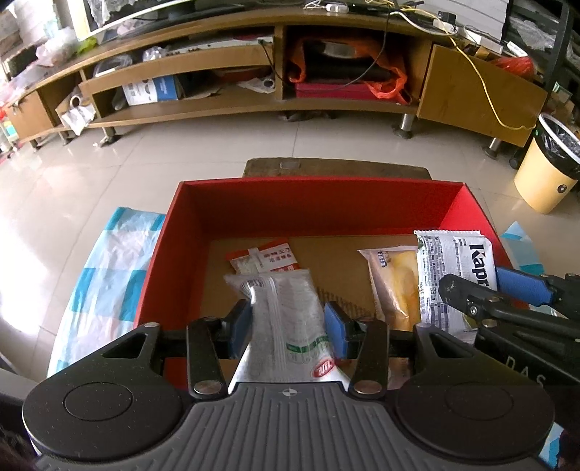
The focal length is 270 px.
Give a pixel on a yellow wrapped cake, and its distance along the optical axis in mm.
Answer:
(397, 286), 213 mm

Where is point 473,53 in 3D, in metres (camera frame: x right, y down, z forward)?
(0.490, -0.509, 0.455)

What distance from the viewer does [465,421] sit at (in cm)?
4.1

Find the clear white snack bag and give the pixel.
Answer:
(286,319)

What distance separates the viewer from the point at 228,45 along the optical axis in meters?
0.548

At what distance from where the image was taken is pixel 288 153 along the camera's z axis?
759mm

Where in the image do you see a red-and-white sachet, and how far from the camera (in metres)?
[266, 255], 0.252 metres

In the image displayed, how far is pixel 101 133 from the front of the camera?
0.900 metres

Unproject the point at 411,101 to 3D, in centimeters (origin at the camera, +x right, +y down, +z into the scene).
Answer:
(36.8, -43.5, 67.6)

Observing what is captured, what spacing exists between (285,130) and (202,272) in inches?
27.71

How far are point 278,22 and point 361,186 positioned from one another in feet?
1.916

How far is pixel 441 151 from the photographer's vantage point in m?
0.773

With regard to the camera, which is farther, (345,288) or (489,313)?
(345,288)

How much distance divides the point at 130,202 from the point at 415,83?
90.6 centimetres

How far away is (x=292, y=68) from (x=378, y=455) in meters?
0.797

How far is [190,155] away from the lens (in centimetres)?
77.7

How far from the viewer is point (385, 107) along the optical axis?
0.686 metres

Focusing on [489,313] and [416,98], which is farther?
[416,98]

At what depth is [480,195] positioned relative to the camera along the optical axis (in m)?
0.667

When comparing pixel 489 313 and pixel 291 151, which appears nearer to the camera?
pixel 489 313
